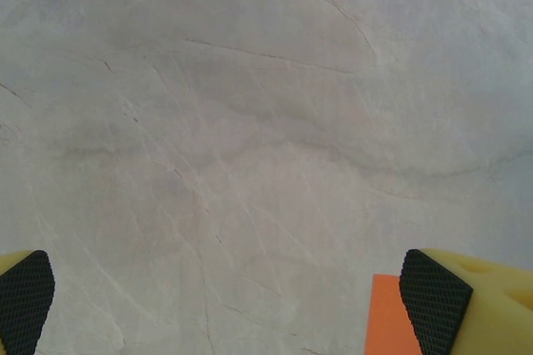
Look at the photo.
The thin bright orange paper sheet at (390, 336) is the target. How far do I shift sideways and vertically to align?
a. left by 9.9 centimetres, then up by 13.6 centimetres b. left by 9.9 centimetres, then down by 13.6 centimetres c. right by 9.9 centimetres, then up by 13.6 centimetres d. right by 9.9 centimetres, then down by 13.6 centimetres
d.
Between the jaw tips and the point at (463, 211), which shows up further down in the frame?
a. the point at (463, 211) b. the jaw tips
b.
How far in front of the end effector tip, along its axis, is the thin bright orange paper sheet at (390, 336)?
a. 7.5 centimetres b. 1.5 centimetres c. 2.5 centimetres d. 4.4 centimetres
a.
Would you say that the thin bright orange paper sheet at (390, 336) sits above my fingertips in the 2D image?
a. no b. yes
a.
